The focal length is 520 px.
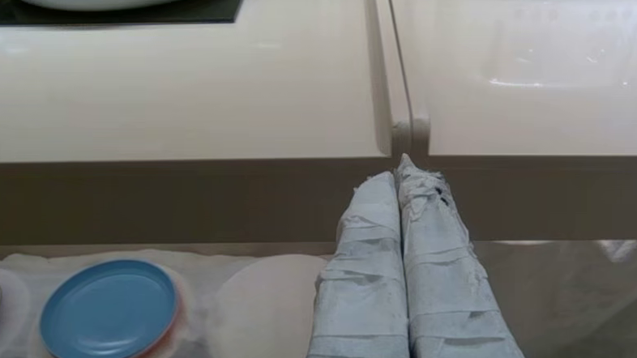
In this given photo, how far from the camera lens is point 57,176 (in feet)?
1.389

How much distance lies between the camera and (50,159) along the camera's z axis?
1.370 ft

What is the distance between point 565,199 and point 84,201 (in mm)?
398

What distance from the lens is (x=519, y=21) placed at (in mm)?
607

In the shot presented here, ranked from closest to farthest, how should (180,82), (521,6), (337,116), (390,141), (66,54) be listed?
(390,141) → (337,116) → (180,82) → (66,54) → (521,6)

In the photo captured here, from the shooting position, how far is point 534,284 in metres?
0.638

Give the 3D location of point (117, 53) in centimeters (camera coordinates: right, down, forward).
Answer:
(-20.7, -13.0, 56.7)

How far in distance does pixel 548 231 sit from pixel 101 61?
0.465 metres

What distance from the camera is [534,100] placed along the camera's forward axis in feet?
1.513

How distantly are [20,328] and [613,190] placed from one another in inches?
32.11

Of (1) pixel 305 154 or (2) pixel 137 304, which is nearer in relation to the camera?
(1) pixel 305 154

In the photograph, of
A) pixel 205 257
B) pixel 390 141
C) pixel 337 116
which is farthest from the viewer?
pixel 205 257

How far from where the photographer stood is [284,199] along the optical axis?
432 millimetres

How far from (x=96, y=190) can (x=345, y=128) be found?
20.7 centimetres

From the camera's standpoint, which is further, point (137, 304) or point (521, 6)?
point (137, 304)

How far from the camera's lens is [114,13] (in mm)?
654

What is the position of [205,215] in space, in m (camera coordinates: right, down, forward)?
(-0.094, 0.032, 0.446)

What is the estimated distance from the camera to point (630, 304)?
25.91 inches

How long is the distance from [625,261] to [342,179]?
0.427m

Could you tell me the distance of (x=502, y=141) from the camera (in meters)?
0.411

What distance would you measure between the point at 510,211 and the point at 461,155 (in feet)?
0.261

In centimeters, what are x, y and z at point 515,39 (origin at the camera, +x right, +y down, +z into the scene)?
(21.7, -15.3, 56.7)

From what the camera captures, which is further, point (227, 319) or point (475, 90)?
point (227, 319)
